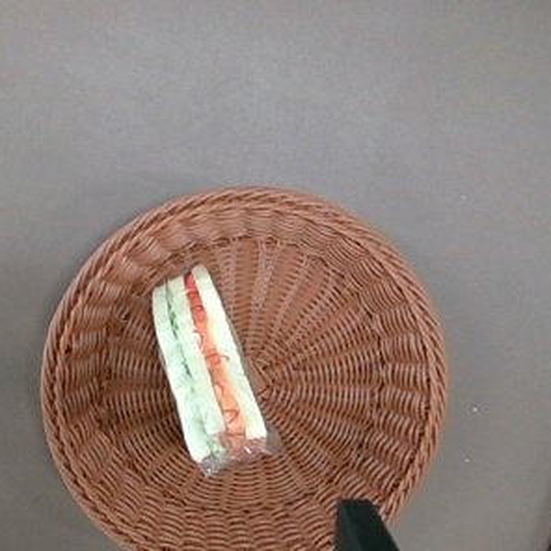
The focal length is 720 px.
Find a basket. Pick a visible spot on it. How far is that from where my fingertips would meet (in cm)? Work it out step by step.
Where the fingertips would meet: pixel (128, 509), depth ≈ 16.3 cm
Basket: pixel (375, 285), depth ≈ 53.3 cm
Ahead = object depth - fingertip depth = 53.3 - 16.3 = 37.0 cm
Right of the fingertips ≈ 15.5 cm
Down from the fingertips ≈ -4.7 cm
Distance = √(ahead² + right² + down²) = √(37.0² + 15.5² + (-4.7)²) = 40.4 cm
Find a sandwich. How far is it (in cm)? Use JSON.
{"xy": [209, 373], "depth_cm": 47.2}
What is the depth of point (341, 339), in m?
0.557
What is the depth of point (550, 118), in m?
0.554
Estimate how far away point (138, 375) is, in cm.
55.8
